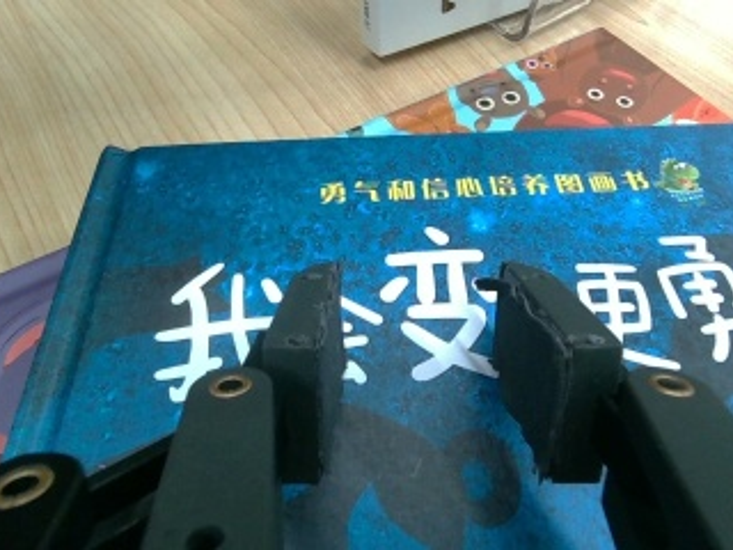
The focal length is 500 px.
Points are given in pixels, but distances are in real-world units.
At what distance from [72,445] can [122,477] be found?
0.163 ft

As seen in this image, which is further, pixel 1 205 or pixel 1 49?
pixel 1 49

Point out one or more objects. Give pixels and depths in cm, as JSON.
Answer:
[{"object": "glossy blue hardcover", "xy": [582, 207], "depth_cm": 13.2}]

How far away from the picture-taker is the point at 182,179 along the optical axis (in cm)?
14.0

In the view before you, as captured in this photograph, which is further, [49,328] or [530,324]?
[49,328]

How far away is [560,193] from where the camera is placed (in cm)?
13.4

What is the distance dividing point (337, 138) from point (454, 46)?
103 millimetres

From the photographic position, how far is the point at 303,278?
89 millimetres

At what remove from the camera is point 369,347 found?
0.366ft

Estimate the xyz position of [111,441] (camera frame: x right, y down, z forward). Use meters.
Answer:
(-0.052, 0.034, 0.102)

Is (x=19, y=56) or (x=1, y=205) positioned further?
(x=19, y=56)

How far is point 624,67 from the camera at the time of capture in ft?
0.573

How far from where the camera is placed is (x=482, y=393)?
4.15 inches

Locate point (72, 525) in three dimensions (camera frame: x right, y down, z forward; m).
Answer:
(-0.031, 0.027, 0.053)

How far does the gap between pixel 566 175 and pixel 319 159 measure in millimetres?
70

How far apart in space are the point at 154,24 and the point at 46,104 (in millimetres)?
63

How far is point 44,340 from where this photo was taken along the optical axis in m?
0.114

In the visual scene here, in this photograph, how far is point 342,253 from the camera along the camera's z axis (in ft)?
0.411
